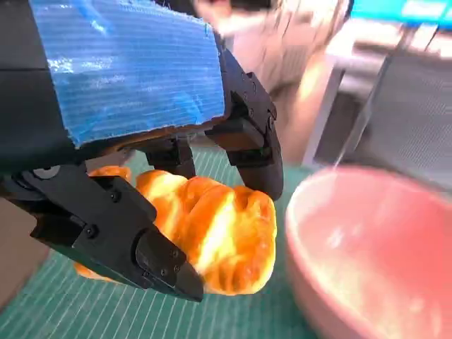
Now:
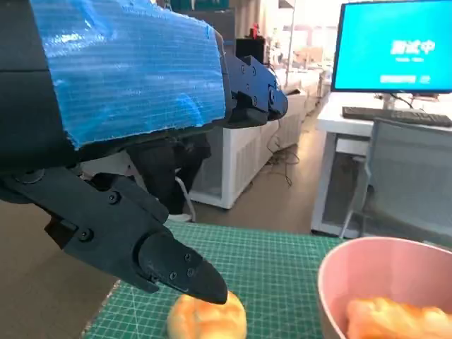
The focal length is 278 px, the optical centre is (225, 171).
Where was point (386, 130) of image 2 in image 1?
[397, 68]
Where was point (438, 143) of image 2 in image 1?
[448, 87]
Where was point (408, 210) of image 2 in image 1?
[400, 155]
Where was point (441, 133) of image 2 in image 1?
out of view
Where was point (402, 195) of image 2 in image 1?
[397, 139]
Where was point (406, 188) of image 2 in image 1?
[403, 133]
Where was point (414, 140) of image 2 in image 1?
[423, 82]
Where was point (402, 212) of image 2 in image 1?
[394, 157]
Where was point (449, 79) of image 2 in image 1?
out of view
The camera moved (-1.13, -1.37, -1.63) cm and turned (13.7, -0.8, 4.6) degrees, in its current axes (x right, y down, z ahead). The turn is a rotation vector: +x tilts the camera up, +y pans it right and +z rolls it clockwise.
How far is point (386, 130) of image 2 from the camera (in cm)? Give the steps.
In image 1: (397, 68)
Lens distortion: small
Corrected for the turn = (397, 68) rotated by (-13.7, 0.8, -4.6) degrees = (386, 126)
Disparity in y = 126 - 130 = -4 px, too small to triangulate
Depth by eye ~ 89.7 cm
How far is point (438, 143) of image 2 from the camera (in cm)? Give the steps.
In image 1: (448, 87)
Lens distortion: small
Corrected for the turn = (448, 87) rotated by (-13.7, 0.8, -4.6) degrees = (439, 138)
Disparity in y = 138 - 143 = -5 px, too small to triangulate
Depth by eye ~ 84.7 cm
